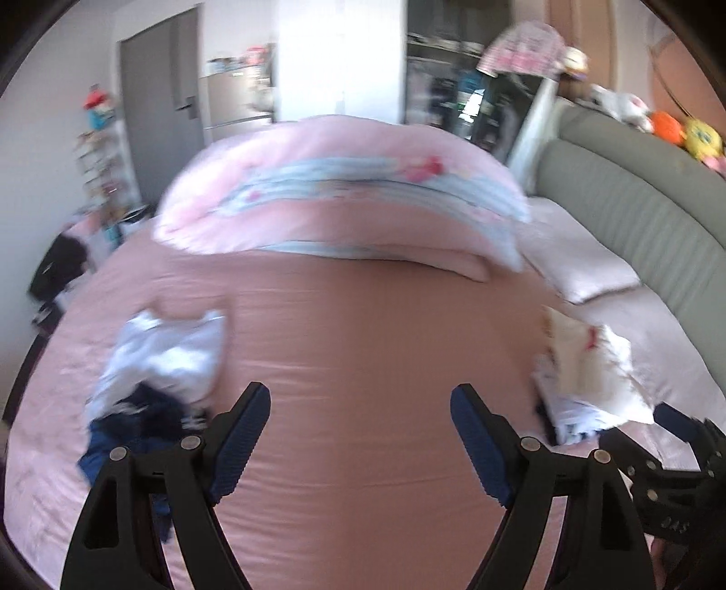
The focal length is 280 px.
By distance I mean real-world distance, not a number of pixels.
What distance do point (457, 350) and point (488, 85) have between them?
6.224 feet

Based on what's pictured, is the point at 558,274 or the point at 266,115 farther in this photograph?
the point at 266,115

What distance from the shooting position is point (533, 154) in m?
1.040

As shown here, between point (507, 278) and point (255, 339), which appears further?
point (507, 278)

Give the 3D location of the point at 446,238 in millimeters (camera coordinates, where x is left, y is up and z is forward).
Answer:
(-194, 159, 595)

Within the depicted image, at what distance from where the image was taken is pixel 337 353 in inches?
19.23

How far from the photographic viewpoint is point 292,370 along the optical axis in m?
0.458

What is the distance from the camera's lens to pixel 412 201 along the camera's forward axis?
566 mm

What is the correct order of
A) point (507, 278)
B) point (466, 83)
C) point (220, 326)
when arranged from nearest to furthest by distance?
point (220, 326)
point (507, 278)
point (466, 83)

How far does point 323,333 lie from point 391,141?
1.395ft

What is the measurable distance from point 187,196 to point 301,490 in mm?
632

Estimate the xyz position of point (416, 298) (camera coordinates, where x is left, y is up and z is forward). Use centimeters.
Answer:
(-12.1, 2.4, 60.0)

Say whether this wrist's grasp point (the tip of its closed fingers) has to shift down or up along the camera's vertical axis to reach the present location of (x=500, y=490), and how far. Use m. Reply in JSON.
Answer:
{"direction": "down", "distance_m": 0.022}

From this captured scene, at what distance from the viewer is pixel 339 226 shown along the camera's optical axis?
588 millimetres

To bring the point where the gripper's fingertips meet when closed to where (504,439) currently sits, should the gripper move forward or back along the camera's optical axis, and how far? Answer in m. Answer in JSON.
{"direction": "back", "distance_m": 0.052}

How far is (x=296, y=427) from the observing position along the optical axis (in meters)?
0.384

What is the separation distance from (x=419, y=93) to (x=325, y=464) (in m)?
1.922

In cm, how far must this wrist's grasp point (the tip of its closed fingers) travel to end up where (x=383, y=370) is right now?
34.5

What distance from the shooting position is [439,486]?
0.320 metres

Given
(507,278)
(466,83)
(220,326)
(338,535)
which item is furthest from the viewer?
(466,83)

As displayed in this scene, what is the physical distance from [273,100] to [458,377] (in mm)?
1744

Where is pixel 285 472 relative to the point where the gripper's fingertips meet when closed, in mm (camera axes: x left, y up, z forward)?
(105, -191, 200)

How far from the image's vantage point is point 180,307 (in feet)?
1.820

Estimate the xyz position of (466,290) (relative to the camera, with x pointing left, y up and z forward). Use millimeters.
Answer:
(-249, 44, 624)

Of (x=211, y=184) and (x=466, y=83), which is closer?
(x=211, y=184)

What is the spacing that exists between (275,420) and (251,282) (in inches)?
13.94

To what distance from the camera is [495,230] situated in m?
0.604
